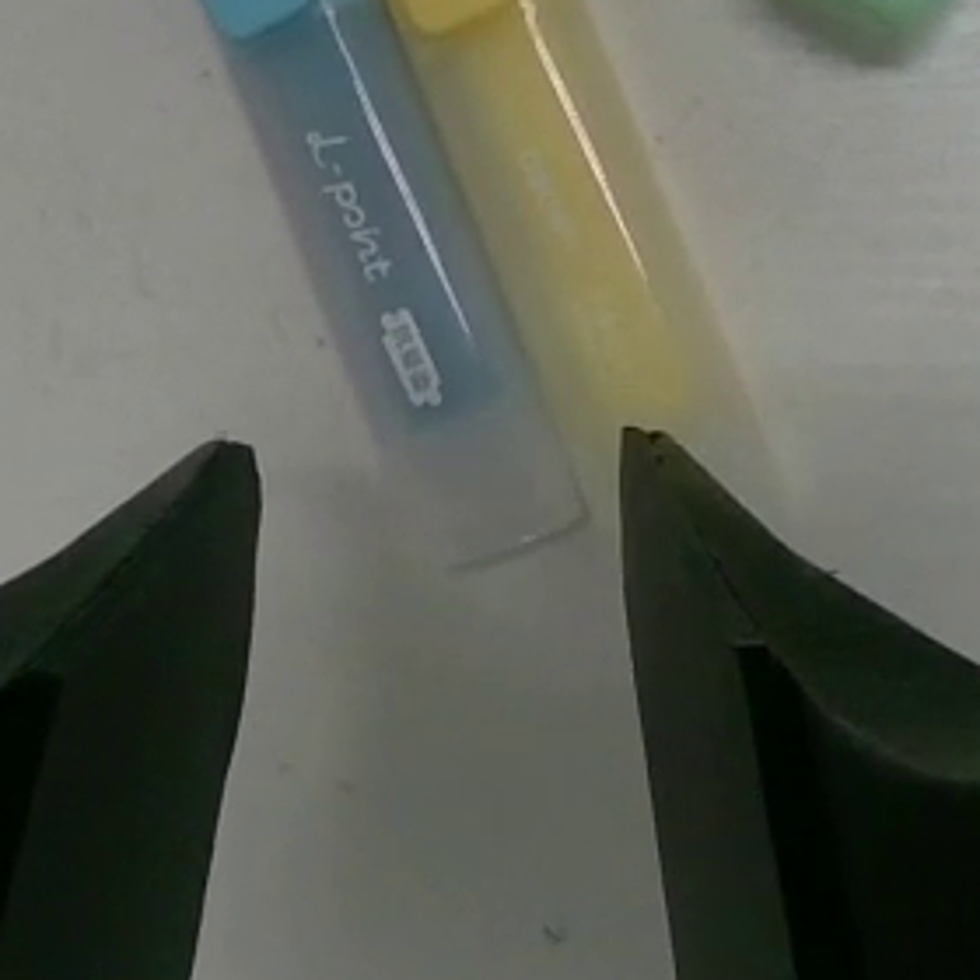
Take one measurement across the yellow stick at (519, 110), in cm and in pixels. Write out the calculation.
Physical size ≈ 2.3 cm
Edge pixels: (441, 142), (610, 75)
Apparent size = √((610 − 441)² + (142 − 75)²) = 182 px
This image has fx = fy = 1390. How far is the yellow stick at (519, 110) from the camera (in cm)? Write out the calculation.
Distance from the camera = focal length × physical size ÷ apparent size = 1390 × 2.3 ÷ 182 = 17.6 cm
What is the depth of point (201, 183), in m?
0.197
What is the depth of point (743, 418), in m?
0.174
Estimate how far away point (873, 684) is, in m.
0.080
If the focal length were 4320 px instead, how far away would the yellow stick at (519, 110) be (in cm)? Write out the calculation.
Distance from the camera = focal length × physical size ÷ apparent size = 4320 × 2.3 ÷ 182 = 54.6 cm
